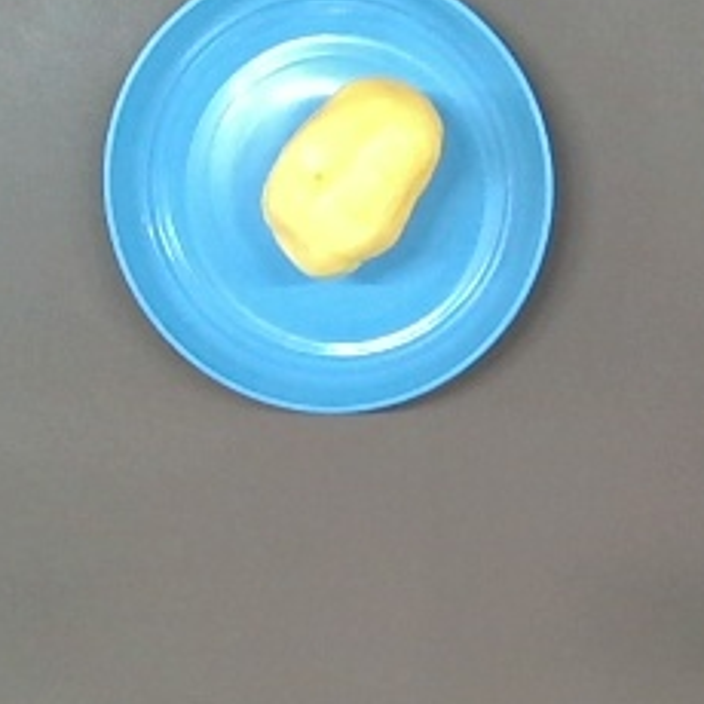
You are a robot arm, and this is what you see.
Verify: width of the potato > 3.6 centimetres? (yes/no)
yes
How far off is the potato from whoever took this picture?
around 49.1 centimetres
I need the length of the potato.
around 8.9 centimetres
